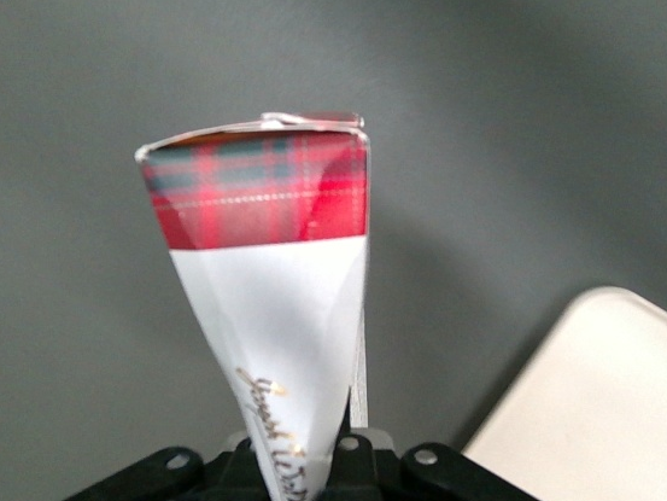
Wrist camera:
If I'm looking through this camera, how far away is the tray at (622, 423)?
Answer:
Approximately 37.9 centimeters.
Hey, which is nearer the camera, the spot at (24, 269) or the spot at (285, 343)?
Answer:
The spot at (285, 343).
Report the point-to-point distance between the carton at (273, 275) and the tray at (622, 423).
Answer:
Approximately 41.2 centimeters.
If I'm looking through this camera, how far away is the carton at (273, 275)?
Answer:
Approximately 8.5 centimeters.
Which is closer: the spot at (274, 17), the spot at (15, 469)?
Answer:
The spot at (274, 17).
Which is closer: the spot at (655, 312), the spot at (145, 477)?
Answer:
The spot at (145, 477).
What's the spatial distance between the spot at (15, 469) and the spot at (145, 477)?
Answer:
Approximately 47.5 centimeters.
what depth is the spot at (259, 380) at
Answer:
Approximately 8.8 centimeters.
